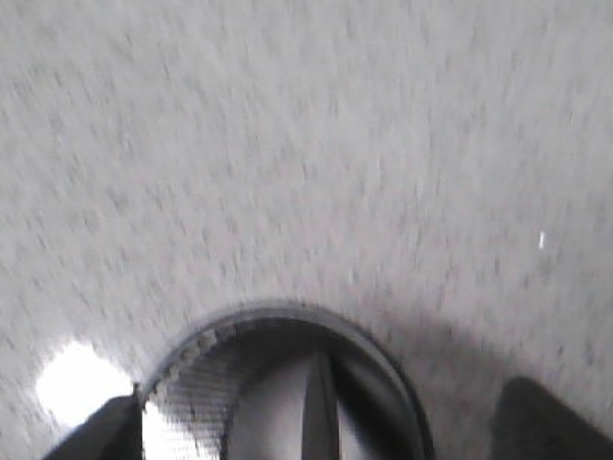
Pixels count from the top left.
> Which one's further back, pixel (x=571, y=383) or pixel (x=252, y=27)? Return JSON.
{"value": "pixel (x=252, y=27)"}
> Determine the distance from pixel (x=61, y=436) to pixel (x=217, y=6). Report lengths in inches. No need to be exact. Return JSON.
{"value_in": 8}
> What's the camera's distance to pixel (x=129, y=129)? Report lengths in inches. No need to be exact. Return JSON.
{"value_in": 13}
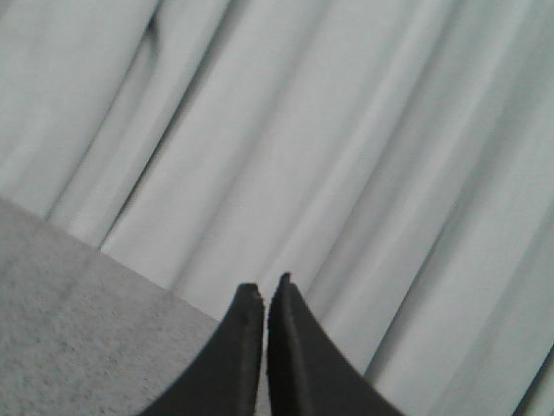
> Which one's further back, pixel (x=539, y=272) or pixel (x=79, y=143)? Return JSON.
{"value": "pixel (x=539, y=272)"}
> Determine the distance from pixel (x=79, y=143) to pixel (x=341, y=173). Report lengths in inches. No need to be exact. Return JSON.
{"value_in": 13}
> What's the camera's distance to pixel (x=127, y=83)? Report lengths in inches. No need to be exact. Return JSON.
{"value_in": 22}
